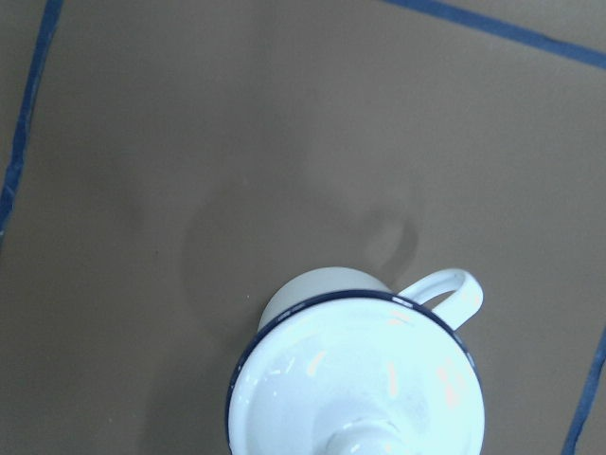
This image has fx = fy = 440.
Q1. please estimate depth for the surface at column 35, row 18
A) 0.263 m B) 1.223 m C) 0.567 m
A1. A

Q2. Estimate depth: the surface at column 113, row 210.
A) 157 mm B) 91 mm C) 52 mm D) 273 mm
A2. D

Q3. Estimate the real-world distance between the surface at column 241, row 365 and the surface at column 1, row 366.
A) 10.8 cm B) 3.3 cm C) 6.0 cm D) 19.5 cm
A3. D

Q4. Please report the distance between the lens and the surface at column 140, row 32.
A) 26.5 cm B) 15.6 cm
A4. A

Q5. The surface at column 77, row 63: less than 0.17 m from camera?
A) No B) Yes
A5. A

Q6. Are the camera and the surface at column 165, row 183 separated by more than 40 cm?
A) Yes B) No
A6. B

